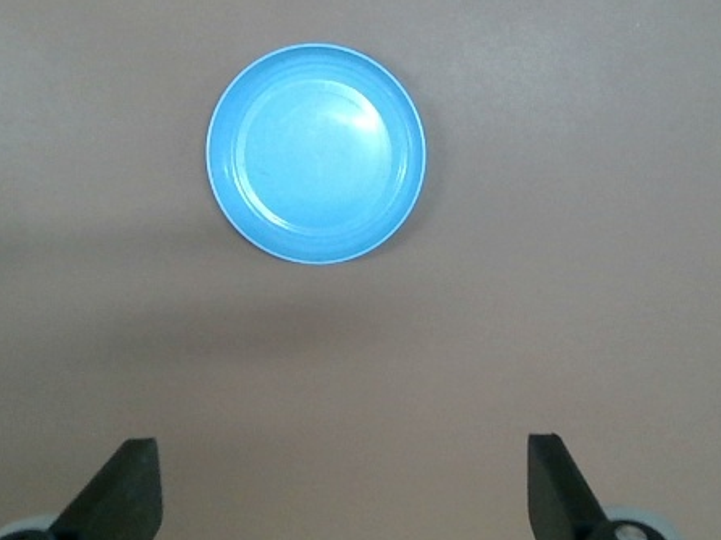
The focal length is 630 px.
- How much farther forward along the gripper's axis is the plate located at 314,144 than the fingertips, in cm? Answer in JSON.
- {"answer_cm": 42.7}
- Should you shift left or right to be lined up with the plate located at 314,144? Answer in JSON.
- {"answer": "left"}
